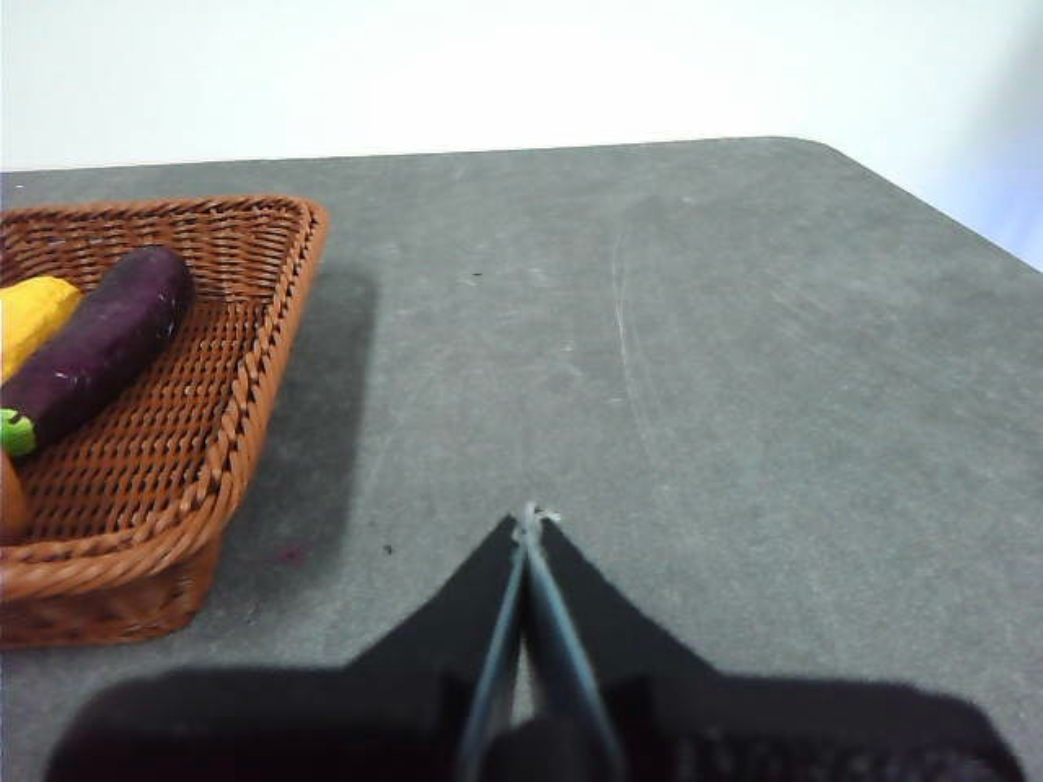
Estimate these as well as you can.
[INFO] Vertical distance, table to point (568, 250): 0.0 cm
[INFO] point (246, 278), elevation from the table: 2.5 cm
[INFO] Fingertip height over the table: 11.8 cm
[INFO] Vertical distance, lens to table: 21.5 cm
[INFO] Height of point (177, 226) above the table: 5.5 cm
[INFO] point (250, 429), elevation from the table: 6.1 cm
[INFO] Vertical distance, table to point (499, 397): 0.0 cm
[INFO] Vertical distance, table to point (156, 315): 3.9 cm
